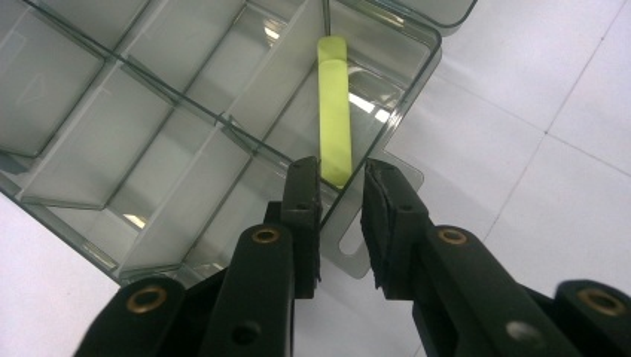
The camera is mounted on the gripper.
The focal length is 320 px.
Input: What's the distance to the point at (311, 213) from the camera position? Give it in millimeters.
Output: 77 mm
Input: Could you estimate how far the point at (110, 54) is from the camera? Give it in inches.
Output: 6.1 in
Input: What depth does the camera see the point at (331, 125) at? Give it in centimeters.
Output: 13.8 cm
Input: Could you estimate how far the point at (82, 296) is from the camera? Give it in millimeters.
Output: 149 mm
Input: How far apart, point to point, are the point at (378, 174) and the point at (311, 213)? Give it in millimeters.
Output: 25 mm
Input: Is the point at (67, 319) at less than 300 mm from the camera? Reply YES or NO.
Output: YES
